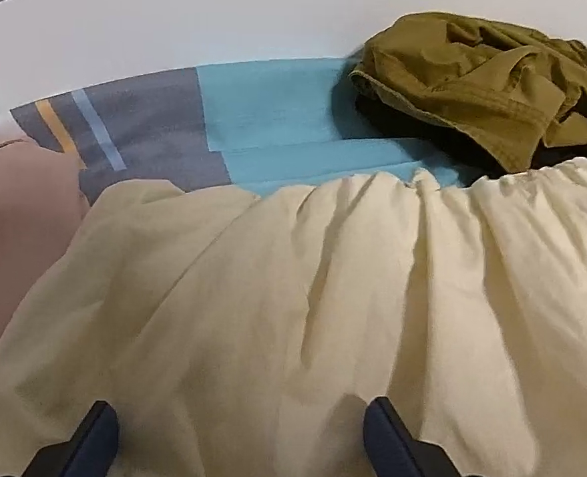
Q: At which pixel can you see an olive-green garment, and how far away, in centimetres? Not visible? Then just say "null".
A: (505,95), 24.8 centimetres
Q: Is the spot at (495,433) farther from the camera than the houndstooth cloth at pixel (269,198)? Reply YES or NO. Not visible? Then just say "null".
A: null
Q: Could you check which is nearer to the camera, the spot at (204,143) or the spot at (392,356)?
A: the spot at (392,356)
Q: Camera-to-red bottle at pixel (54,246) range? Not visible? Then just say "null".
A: null
